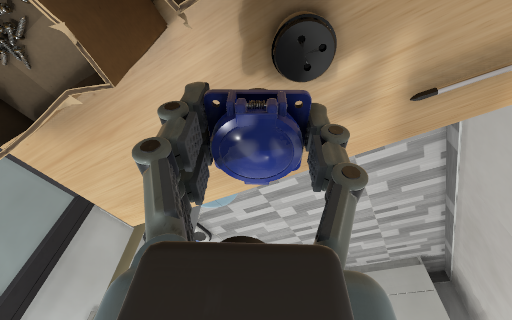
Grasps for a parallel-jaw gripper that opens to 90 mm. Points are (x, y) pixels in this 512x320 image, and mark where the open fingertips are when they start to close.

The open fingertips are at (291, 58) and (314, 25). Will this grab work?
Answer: No

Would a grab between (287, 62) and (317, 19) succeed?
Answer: No

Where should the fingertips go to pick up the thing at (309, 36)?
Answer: [[259, 61], [348, 20]]

